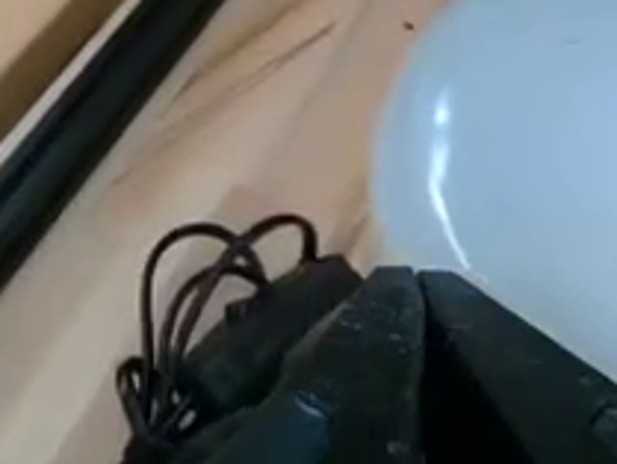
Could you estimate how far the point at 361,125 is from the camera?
354 millimetres

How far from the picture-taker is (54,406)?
0.971ft

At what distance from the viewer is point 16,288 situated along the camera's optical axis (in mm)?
325

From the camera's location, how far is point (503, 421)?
0.072m

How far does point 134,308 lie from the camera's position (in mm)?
315

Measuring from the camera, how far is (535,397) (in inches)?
2.93

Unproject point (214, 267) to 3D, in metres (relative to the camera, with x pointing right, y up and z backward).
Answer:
(-0.031, -0.011, -0.316)

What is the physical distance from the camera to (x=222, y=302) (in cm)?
31.1

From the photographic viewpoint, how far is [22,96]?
0.407 m

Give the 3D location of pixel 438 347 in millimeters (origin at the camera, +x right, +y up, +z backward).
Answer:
(12, -10, -89)

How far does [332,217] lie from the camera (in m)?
0.329
